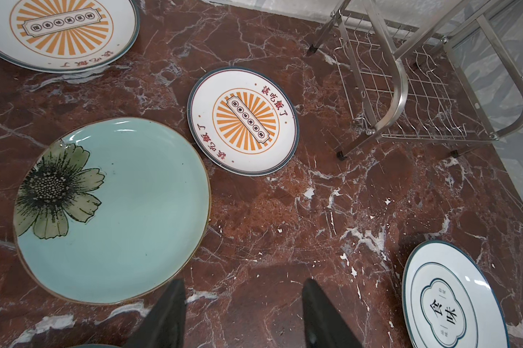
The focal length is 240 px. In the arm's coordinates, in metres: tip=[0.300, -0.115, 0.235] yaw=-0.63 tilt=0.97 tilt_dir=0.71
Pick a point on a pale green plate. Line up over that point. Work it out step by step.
Pale green plate: at (127, 209)
Where the gripper would land: (187, 286)
Gap right in the picture ≈ -0.078 m
Gap up in the picture ≈ 0.077 m
Picture right, in the arm's axes = (cos(yaw), sin(yaw)) = (cos(-0.63), sin(-0.63)) = (0.808, -0.589)
Picture up, in the arm's axes = (-sin(yaw), cos(yaw)) = (0.589, 0.808)
Move = gap right × picture right + gap up × picture up = -0.078 × (0.808, -0.589) + 0.077 × (0.589, 0.808) = (-0.018, 0.108) m
New position = tip + move = (0.300, -0.115) + (-0.018, 0.108) = (0.282, -0.007) m
Distance to move = √((-0.018)² + 0.108²) = 0.109 m
Lined up already (within 0.02 m)? 0.109 ≥ 0.02, so no
